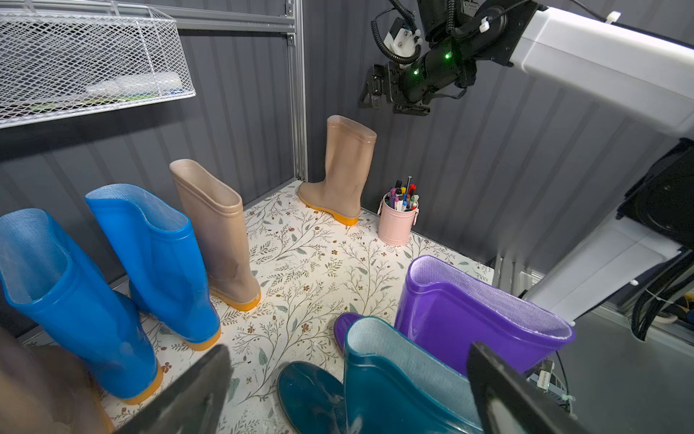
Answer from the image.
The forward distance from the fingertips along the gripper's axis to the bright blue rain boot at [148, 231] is 21.0 centimeters.
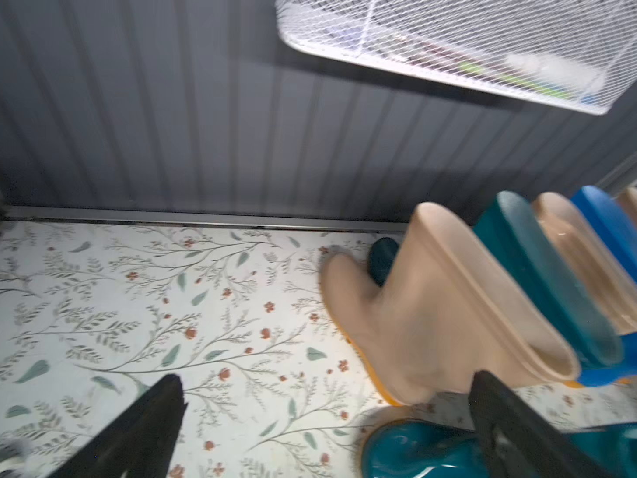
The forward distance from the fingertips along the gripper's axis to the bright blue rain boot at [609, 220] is 25.3 centimeters.
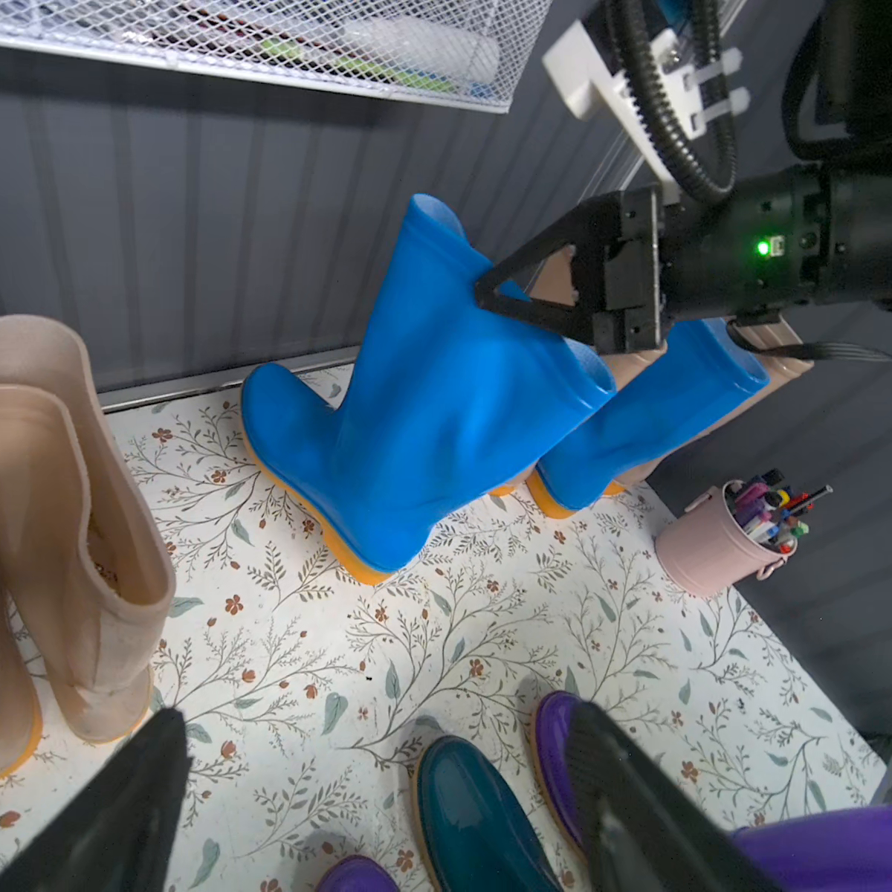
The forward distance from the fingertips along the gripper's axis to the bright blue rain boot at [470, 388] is 24.3 centimeters.
